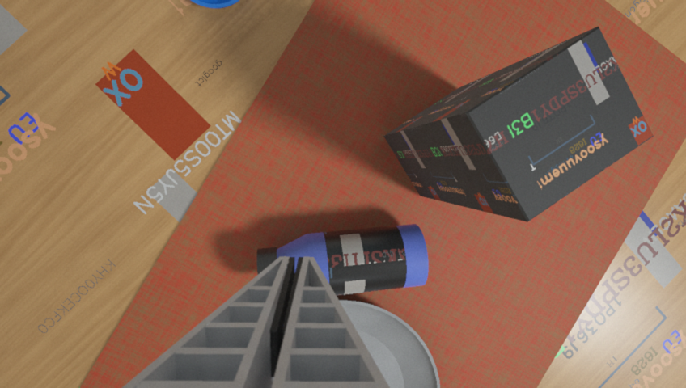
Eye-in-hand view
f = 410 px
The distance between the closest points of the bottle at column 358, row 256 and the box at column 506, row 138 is 2.1 centimeters.
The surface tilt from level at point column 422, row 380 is 25 degrees.
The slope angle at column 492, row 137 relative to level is 0 degrees.
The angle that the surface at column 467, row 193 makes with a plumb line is 0 degrees.
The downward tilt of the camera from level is 81 degrees.
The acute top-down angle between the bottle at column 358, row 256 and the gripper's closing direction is 5 degrees.
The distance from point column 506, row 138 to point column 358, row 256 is 13.1 centimeters.
